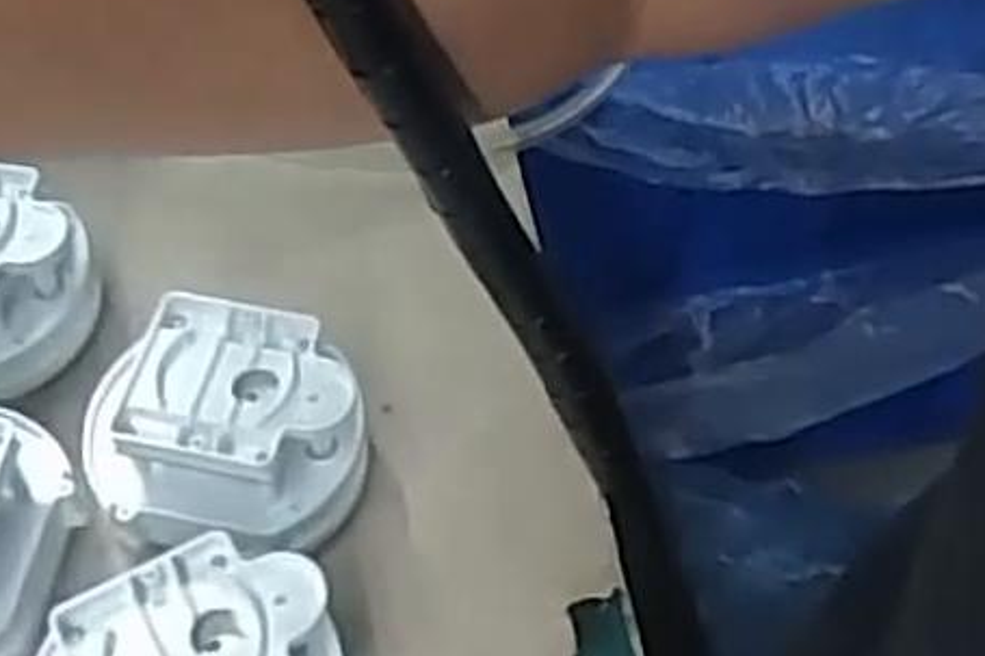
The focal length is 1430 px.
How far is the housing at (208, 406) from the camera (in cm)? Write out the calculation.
Edge pixels: (80, 439), (370, 439)
True size: about 7.5 cm
Size in pixels = 370 - 80 = 290 px
Distance = focal length * true size / size in pixels = 1430 * 7.5 / 290 = 37.0 cm
